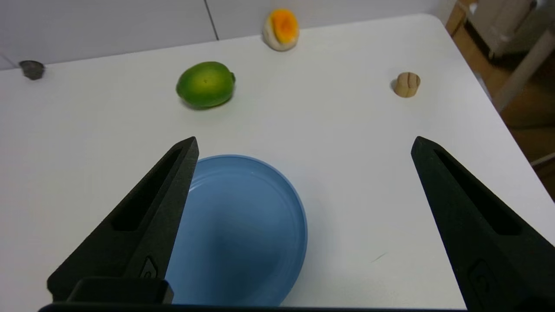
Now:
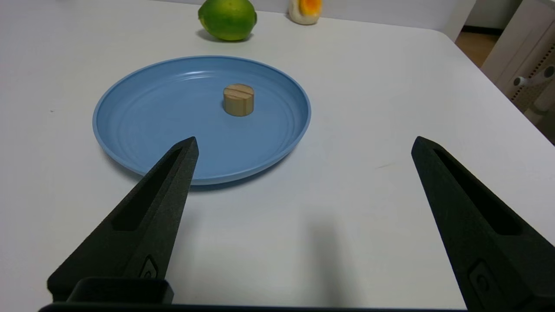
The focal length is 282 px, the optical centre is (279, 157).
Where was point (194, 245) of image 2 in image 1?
out of view
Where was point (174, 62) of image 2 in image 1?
hidden
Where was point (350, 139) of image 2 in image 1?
[347, 228]
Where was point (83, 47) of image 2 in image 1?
[84, 156]
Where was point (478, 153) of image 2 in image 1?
hidden
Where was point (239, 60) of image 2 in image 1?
[229, 157]
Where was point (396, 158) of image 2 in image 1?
[391, 243]
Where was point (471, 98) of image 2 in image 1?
[465, 130]
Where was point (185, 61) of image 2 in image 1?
hidden
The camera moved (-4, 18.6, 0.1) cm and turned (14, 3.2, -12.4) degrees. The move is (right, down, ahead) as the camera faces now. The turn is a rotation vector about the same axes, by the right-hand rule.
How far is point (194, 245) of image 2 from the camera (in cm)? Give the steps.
Same point in image 1: out of view, so can't triangulate
Depth ≈ 19.3 cm
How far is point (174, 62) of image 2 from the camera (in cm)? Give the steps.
Same point in image 1: hidden, so can't triangulate
Depth ≈ 32.4 cm
